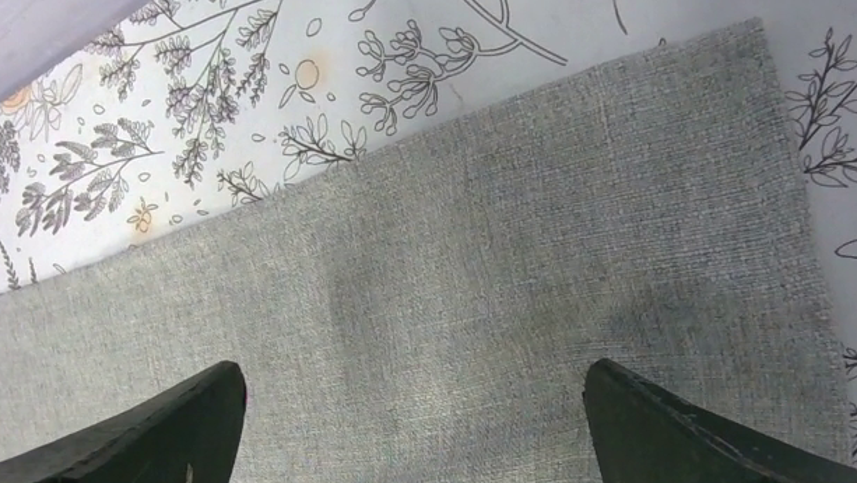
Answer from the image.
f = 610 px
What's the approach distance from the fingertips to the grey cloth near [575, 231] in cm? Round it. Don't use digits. Three centimetres.
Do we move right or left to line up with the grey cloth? Right.
